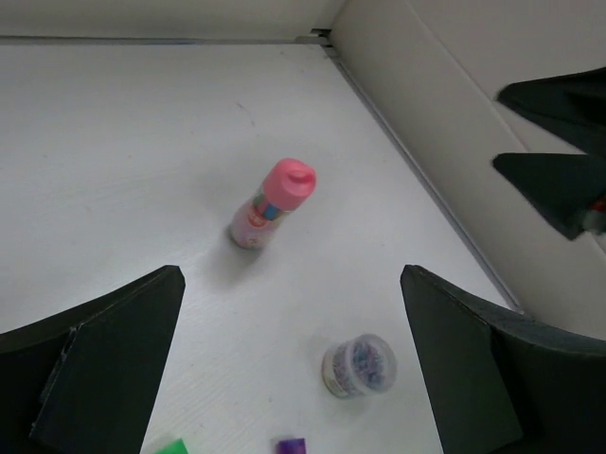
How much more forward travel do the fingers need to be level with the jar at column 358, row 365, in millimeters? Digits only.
44

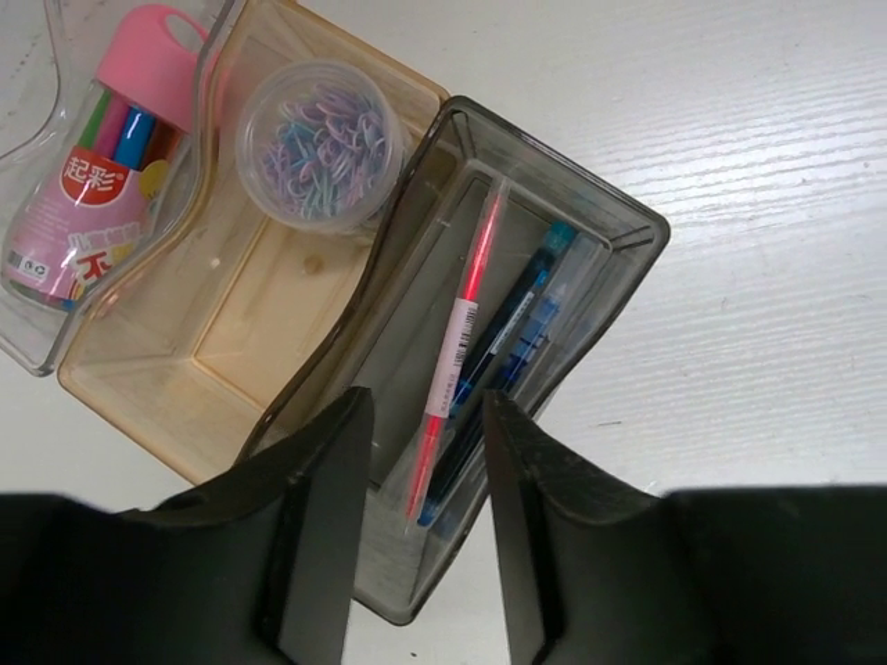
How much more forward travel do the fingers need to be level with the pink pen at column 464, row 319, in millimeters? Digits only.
62

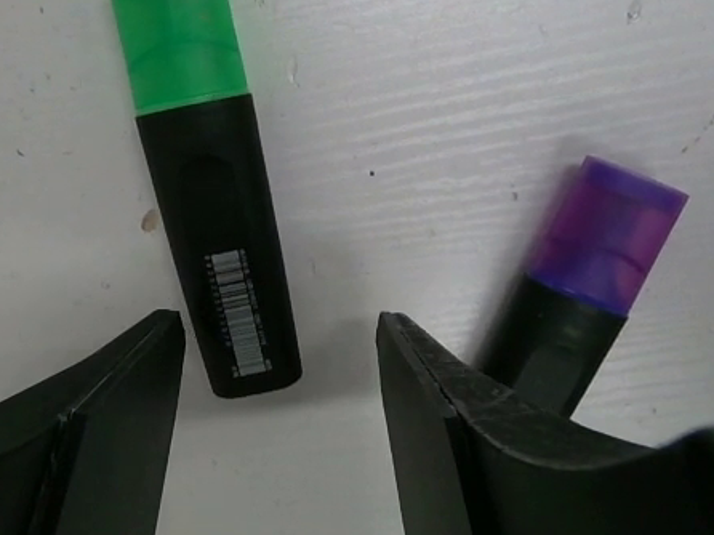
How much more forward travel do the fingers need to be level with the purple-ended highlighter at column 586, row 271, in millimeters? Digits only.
8

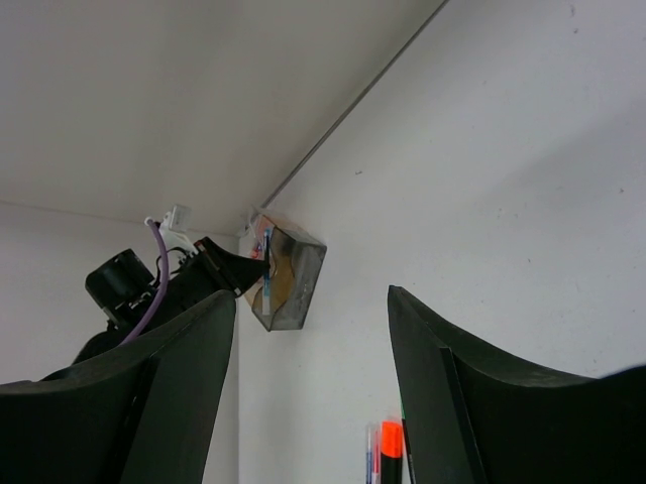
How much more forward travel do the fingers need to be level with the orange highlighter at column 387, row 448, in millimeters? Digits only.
28

